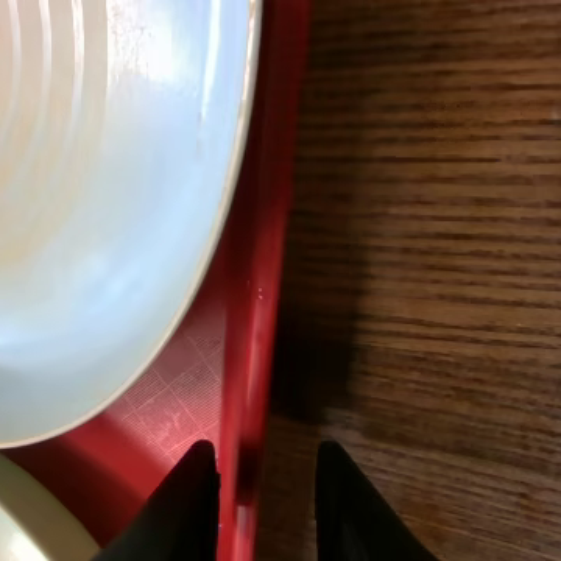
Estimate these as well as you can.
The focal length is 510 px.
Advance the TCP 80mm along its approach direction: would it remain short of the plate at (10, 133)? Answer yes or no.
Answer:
No
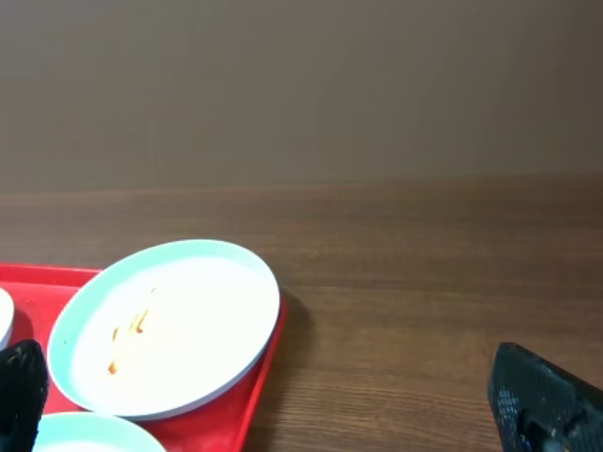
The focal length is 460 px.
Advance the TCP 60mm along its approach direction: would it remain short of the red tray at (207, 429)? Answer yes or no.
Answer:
Yes
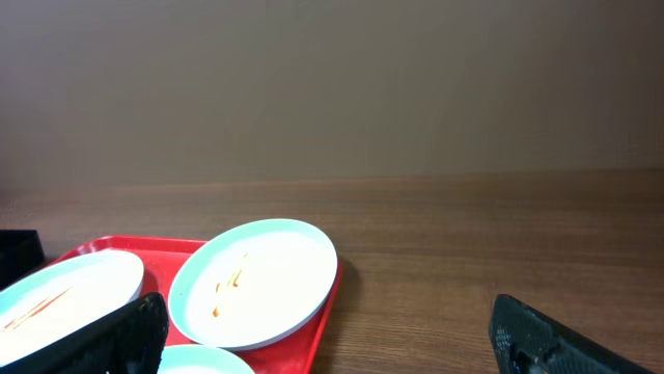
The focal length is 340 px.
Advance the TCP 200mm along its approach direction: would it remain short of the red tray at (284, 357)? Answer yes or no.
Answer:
No
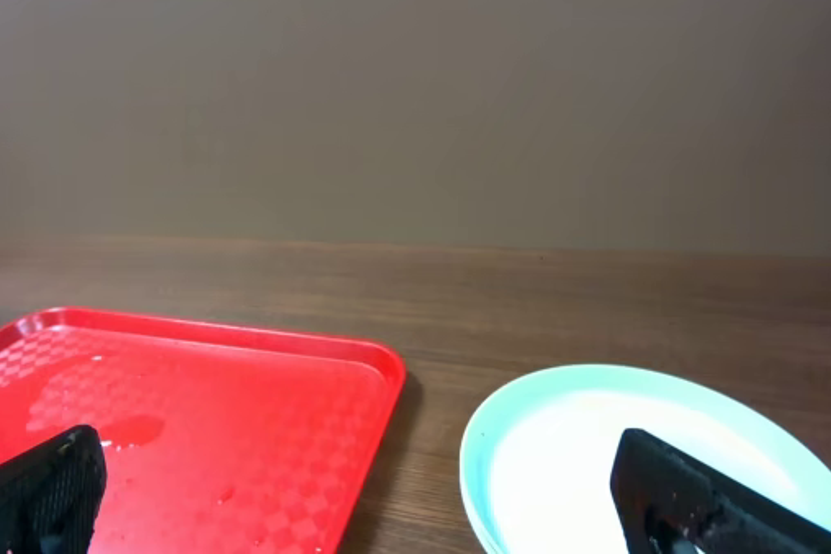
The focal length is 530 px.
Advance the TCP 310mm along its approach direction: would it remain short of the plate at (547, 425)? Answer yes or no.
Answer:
No
